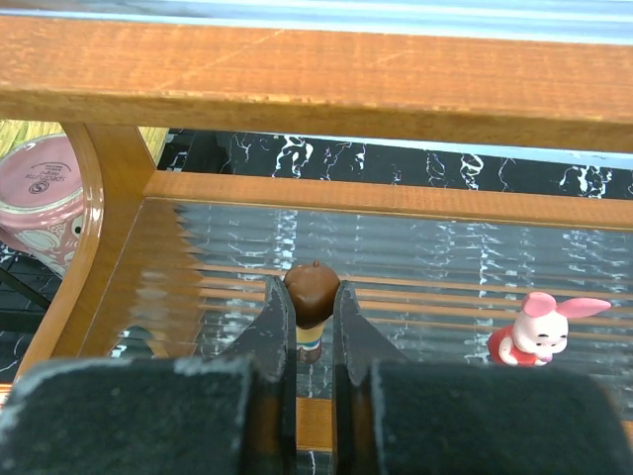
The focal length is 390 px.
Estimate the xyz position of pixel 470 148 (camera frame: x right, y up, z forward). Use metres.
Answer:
(0.185, 0.114, 0.475)

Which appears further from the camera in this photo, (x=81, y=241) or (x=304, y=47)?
(x=81, y=241)

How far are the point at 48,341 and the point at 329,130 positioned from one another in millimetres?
157

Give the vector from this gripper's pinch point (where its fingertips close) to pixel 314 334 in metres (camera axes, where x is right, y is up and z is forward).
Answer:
(-0.001, -0.017, 0.001)

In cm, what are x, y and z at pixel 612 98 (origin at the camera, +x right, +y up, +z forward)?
(5.1, 2.5, 6.7)

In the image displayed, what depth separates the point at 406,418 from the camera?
0.034 metres

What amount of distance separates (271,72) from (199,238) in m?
0.159

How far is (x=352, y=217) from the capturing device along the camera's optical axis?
0.224 m

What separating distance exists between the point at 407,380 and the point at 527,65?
0.066m

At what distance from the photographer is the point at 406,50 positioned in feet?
0.238

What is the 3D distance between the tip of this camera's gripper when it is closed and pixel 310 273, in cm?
1.7

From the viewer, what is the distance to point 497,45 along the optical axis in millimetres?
73

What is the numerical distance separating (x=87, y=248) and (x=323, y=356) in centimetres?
12.3

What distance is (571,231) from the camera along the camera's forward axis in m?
0.220

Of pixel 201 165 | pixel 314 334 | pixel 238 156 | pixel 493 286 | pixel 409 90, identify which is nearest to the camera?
pixel 409 90

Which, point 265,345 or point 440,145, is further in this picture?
point 440,145

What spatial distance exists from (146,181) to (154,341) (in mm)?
98

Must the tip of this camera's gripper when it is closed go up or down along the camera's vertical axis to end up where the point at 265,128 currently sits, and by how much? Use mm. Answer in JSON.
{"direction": "up", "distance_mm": 41}

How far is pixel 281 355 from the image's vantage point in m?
0.081

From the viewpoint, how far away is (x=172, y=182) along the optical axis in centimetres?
23.1

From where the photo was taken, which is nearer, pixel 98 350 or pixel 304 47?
pixel 304 47

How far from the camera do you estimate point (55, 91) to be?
0.068 meters

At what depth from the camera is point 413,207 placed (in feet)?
0.731

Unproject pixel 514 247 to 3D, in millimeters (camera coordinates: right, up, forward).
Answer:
(108, -3, 215)

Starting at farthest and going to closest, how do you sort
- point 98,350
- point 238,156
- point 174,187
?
point 238,156, point 174,187, point 98,350

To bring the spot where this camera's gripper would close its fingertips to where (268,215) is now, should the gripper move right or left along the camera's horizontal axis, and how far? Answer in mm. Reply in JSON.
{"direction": "left", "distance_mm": 28}

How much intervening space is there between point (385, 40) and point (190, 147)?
13.10 inches
